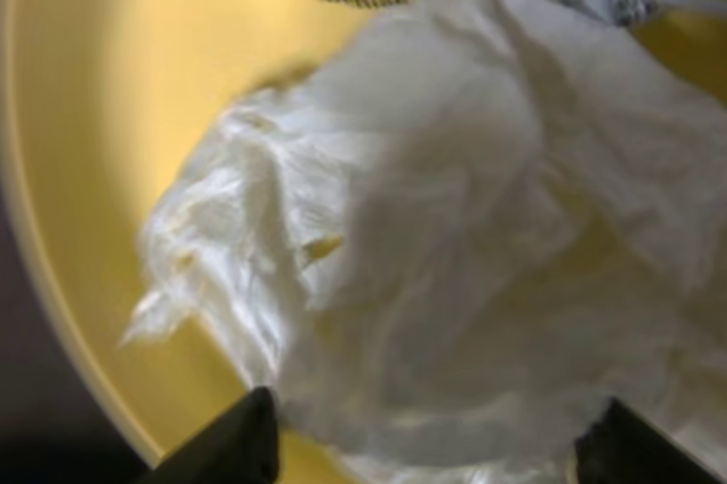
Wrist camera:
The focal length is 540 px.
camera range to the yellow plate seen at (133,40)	10.0 centimeters.
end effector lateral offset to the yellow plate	5.3 centimeters left.
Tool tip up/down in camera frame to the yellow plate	Up.
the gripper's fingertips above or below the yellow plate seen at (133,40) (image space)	Below.
